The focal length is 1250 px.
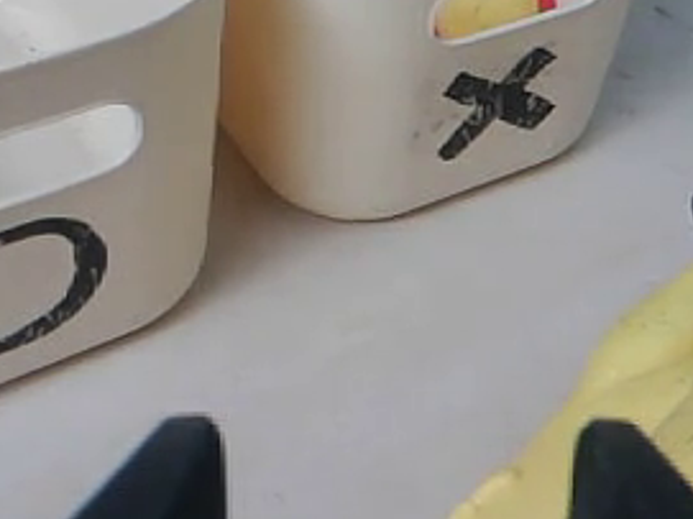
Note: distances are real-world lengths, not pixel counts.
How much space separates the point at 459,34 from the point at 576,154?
3.17 inches

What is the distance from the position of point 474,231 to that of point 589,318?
6.0 cm

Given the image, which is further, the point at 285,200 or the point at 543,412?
the point at 285,200

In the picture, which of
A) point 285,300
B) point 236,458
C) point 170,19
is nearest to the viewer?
point 170,19

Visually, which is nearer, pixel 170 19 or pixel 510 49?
pixel 170 19

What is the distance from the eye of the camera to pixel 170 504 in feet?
0.32

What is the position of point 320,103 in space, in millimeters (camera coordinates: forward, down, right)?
(453, -56, -9)

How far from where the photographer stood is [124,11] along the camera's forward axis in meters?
0.50

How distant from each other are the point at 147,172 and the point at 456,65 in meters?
0.12

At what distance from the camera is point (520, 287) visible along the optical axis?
1.590 feet

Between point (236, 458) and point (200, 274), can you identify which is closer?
point (236, 458)

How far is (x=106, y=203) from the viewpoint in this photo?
389 millimetres

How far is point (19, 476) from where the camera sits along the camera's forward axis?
0.41 m

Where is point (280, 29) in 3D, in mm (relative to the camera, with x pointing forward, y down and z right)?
(439, -81, -23)

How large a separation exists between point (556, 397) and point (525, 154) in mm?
115

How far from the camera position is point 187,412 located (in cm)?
43.5

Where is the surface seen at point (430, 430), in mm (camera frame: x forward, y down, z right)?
(436, 59, 29)

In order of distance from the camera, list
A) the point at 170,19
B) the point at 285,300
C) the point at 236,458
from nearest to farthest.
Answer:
the point at 170,19, the point at 236,458, the point at 285,300

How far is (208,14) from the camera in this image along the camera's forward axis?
367 millimetres

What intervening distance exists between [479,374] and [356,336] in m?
0.05

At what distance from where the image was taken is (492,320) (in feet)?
1.55

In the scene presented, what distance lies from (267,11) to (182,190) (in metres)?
0.07

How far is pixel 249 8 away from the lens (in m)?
0.44
